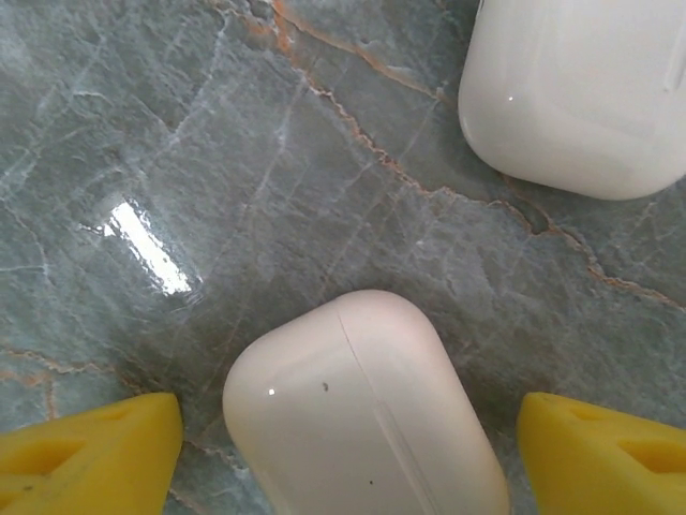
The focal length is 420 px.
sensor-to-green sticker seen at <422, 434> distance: Green sticker not found.
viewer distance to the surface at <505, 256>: 0.091 m.
